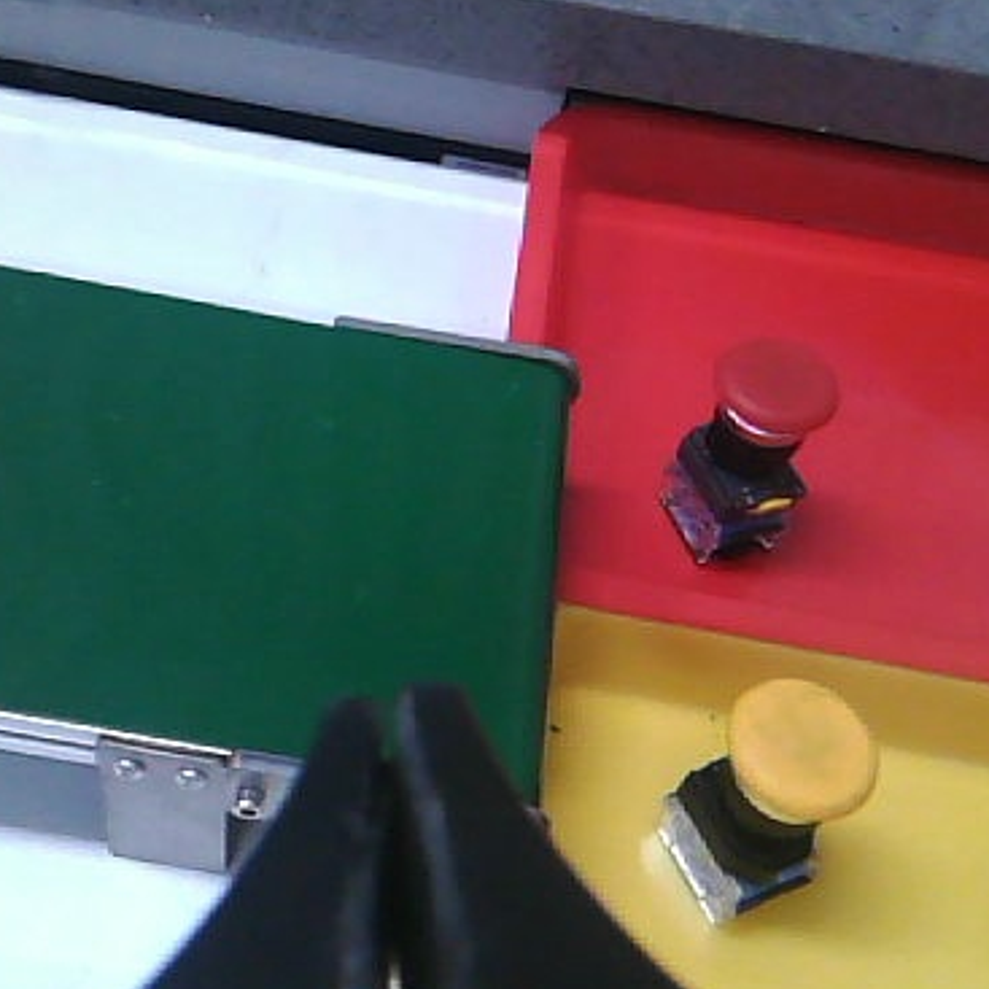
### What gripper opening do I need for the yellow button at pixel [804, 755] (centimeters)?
3.6 cm

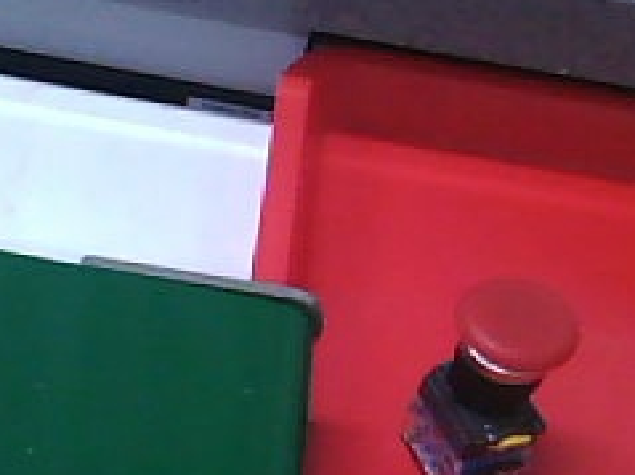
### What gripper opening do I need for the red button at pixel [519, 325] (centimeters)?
3.7 cm

